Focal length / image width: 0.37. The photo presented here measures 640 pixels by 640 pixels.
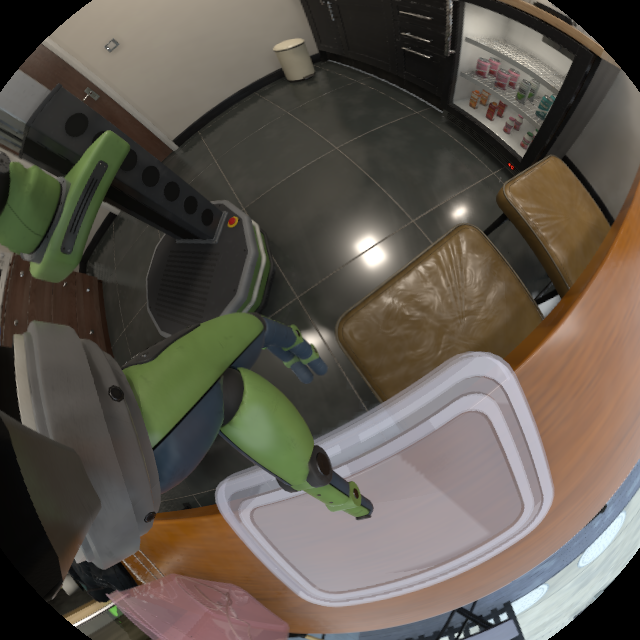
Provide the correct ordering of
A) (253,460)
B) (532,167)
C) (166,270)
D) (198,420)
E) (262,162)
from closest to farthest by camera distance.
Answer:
1. (198,420)
2. (253,460)
3. (532,167)
4. (166,270)
5. (262,162)

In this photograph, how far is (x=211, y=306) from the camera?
0.785 m

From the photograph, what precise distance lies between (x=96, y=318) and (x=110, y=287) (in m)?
0.302

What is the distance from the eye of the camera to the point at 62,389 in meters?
0.022

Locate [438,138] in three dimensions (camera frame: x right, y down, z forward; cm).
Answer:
(64.8, -99.2, 91.1)

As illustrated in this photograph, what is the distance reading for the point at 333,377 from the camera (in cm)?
91.5

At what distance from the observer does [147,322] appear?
4.000ft

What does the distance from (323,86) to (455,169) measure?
3.986 ft

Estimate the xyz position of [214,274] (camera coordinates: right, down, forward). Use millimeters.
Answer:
(-387, -167, 799)

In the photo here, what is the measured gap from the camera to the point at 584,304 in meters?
0.119

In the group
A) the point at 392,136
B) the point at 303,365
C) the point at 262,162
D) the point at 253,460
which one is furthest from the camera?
the point at 262,162

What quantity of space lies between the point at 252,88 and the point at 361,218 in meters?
1.754

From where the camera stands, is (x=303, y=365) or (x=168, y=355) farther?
(x=303, y=365)

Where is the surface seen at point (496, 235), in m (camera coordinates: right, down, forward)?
(0.788, -0.377, 0.805)

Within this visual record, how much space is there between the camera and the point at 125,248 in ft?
4.636

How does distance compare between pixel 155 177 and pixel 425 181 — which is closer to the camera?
pixel 155 177

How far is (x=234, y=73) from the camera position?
107.0cm

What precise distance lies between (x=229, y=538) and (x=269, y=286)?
35.01 inches

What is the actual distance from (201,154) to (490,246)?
1898 mm

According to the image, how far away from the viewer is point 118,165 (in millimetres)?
270

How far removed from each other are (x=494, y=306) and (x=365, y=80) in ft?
6.116

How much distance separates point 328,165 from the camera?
1.036m

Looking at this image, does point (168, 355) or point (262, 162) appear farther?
point (262, 162)
